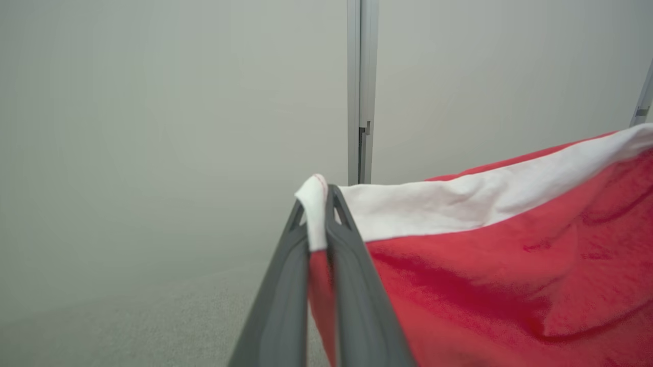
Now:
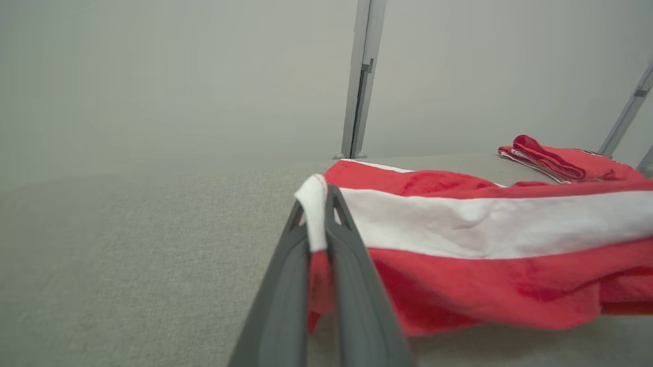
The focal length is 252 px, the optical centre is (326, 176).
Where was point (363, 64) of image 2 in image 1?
[360, 127]
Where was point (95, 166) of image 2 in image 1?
[87, 267]
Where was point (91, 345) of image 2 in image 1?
out of view
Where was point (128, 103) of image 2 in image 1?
[118, 200]
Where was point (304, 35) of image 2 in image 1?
[297, 109]
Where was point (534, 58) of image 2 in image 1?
[532, 94]
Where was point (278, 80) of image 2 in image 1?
[275, 155]
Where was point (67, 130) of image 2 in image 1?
[54, 235]
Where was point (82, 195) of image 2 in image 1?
[63, 353]
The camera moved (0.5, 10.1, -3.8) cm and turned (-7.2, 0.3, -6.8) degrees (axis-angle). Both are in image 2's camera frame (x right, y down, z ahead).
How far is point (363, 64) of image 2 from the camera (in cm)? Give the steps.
Same point in image 1: (360, 127)
Lens distortion: small
With the camera's turn undone = (360, 127) rotated by (7.2, -0.3, 6.8) degrees = (367, 98)
Parallax in y = 98 - 64 = 34 px
Pixels from centre = 98 - 176 = -78 px
Depth = (focal length × move down - pixels from centre × move ahead) / parallax = (252 × 10.1 - (-78) × (-3.8)) / 34 = (2545.2 - 296.4) / 34 = 2248.8 / 34 = 66.1 cm
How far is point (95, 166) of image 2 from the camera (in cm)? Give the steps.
Same point in image 1: (87, 267)
Lens distortion: too large to triangulate
Estimated depth ≈ 62.4 cm
